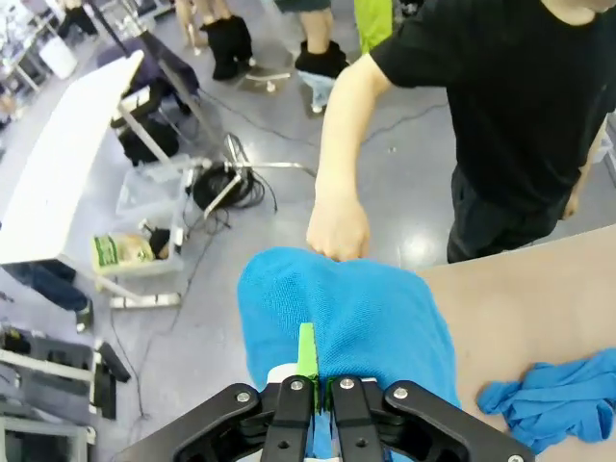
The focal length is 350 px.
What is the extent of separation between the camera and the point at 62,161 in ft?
4.23

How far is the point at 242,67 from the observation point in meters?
2.60

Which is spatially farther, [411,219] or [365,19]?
[365,19]

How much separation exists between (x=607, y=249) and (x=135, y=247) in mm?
2211

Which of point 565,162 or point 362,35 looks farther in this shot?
point 362,35

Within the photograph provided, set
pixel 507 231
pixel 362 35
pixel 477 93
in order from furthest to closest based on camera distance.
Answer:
pixel 362 35 > pixel 507 231 > pixel 477 93

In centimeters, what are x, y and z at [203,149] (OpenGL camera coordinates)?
(-73.3, 56.2, -227.4)

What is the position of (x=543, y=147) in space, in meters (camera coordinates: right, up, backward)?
(0.457, 0.165, -0.566)

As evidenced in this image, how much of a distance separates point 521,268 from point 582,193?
4.674 feet

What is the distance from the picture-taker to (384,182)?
182.7 cm

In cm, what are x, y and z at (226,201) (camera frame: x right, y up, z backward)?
(-49.0, 17.6, -199.6)

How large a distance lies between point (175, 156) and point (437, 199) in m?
1.77

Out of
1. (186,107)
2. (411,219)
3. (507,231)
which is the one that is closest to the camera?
(507,231)

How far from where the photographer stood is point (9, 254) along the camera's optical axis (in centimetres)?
111.3

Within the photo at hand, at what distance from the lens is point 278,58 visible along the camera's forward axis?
100.14 inches

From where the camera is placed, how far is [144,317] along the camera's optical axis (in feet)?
5.93

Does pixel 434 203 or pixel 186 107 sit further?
pixel 186 107

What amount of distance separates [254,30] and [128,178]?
1.81 m

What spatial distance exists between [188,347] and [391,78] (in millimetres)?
1618

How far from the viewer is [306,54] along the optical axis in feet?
6.00

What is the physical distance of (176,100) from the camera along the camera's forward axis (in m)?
2.37

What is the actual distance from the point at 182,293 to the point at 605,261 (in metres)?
1.87

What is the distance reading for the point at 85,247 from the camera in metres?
2.20
